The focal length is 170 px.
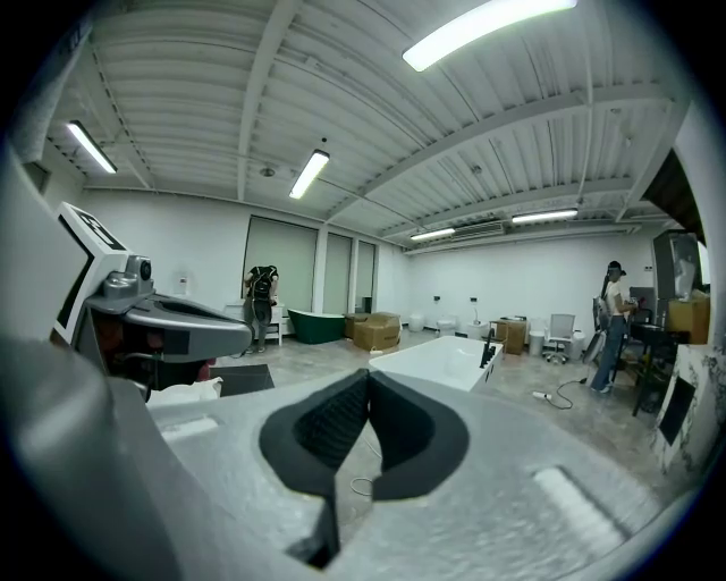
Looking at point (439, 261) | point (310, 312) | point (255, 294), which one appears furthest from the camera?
point (439, 261)

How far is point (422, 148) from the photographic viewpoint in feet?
5.861

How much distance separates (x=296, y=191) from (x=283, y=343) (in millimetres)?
2776

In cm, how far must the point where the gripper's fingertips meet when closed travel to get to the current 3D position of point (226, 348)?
11.5

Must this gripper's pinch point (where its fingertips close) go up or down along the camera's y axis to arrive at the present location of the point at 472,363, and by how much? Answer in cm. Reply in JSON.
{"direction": "down", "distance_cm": 89.7}

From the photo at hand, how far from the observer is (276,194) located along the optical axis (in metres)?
2.960

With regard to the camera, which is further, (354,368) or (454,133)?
(354,368)

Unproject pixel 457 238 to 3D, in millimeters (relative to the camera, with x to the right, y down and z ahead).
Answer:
(2395, -1224, 4211)

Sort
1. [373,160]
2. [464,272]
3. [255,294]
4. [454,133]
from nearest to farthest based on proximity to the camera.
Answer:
[454,133] → [373,160] → [255,294] → [464,272]

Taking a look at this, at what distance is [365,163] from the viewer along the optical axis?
2191 millimetres

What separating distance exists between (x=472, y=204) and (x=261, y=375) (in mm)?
3913

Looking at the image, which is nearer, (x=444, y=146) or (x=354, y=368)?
(x=444, y=146)

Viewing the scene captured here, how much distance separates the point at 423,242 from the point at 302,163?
4358 mm

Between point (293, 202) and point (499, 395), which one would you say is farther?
point (293, 202)

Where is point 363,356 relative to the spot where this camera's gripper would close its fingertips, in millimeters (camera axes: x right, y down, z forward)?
(-63, 1202, 2767)

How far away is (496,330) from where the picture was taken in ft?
9.909

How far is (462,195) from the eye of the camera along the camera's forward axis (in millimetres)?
2726

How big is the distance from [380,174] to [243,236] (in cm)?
285.2

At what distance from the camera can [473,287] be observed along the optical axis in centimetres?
428.6

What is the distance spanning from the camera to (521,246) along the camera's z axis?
332.4 centimetres

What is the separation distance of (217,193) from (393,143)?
3200 millimetres

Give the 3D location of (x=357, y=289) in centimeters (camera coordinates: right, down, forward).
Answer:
(-27.7, 14.4, 491.7)

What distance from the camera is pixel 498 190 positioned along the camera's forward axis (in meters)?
2.316

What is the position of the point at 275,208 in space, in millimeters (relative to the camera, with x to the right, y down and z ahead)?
(-1909, -1584, 3146)

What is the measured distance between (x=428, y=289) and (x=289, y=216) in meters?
4.503

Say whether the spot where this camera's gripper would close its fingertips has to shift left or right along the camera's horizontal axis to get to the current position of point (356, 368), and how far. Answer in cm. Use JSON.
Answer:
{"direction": "left", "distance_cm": 15.3}

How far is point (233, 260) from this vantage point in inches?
112.36
